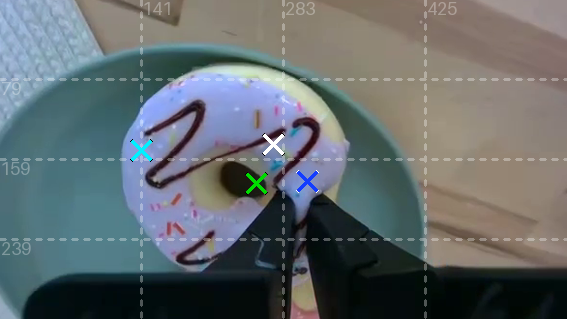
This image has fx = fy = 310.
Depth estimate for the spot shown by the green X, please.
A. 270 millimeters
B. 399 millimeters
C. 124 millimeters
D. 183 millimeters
C.
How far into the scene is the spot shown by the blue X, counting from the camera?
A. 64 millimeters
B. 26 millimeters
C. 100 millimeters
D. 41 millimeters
C.
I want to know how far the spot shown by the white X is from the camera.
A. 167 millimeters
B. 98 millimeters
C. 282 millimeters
B.
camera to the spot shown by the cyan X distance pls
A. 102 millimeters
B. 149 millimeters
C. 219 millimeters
A.
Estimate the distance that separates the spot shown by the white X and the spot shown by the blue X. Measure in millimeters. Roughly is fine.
16 millimeters
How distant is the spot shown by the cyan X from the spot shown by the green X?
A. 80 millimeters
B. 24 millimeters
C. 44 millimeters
C.
